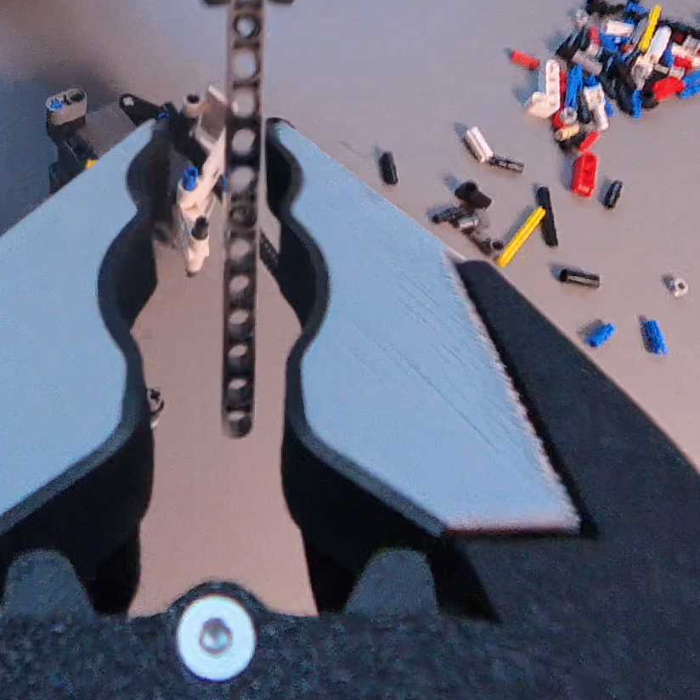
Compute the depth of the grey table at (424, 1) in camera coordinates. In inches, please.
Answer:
roughly 14.1 inches
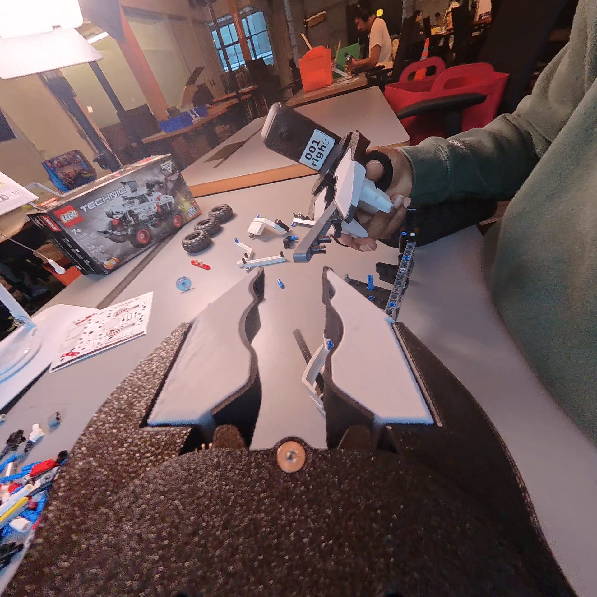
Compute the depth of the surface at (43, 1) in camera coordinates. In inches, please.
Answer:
roughly 17.7 inches
